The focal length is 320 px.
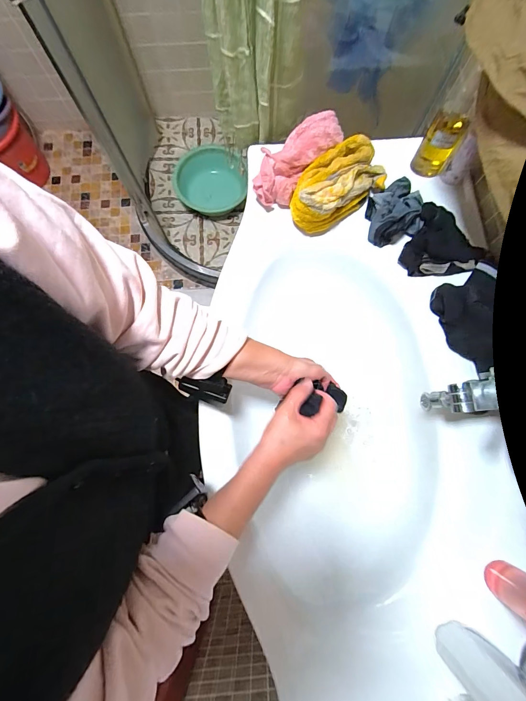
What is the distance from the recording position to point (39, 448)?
7.95 inches

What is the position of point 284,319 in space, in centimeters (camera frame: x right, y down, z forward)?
(4.0, -5.7, 58.8)

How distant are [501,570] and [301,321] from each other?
473 mm

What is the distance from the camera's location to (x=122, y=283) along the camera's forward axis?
318 millimetres

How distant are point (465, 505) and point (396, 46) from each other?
0.871 m

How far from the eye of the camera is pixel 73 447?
229 mm

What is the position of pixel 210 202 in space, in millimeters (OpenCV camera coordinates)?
(-251, -711, 1546)

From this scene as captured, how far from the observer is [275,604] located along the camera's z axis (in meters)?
0.476

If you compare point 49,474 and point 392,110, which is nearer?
point 49,474

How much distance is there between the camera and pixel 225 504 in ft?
1.159

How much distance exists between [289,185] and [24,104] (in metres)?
1.941

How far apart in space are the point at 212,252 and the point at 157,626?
1.457 m

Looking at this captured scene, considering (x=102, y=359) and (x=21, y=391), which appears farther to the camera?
(x=102, y=359)

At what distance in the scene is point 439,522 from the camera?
0.533 metres

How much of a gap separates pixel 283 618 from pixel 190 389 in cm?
36.3

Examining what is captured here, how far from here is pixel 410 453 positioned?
0.597 meters

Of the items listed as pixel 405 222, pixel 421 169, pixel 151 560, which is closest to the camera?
pixel 151 560

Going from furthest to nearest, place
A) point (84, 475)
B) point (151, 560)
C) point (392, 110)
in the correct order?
point (392, 110) → point (151, 560) → point (84, 475)

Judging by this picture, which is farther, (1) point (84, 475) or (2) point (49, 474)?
(1) point (84, 475)

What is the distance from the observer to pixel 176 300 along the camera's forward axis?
0.382m

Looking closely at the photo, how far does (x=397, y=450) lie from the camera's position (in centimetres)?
60.6

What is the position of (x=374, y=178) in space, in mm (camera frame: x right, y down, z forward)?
(200, -309, 580)

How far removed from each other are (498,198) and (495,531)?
0.487 metres
